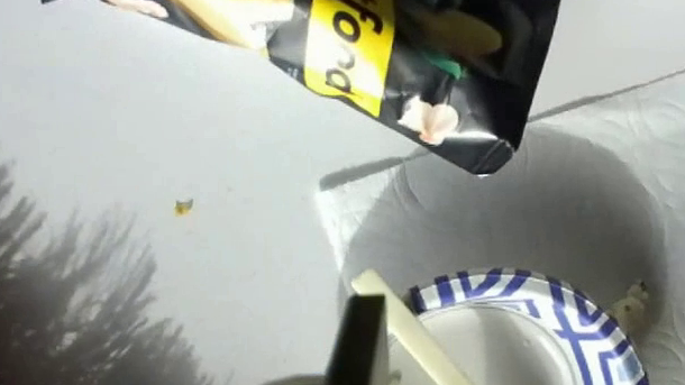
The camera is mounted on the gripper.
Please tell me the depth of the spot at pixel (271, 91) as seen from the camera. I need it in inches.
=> I'd estimate 13.3 inches.
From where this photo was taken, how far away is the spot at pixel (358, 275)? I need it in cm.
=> I'd say 35.2 centimetres.
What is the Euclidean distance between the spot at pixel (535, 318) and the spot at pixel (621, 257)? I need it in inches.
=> Somewhere around 2.0 inches.
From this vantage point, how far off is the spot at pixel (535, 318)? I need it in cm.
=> The depth is 34.3 centimetres.
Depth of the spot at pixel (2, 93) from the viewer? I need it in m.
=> Somewhere near 0.332 metres.
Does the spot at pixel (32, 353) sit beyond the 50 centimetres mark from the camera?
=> No
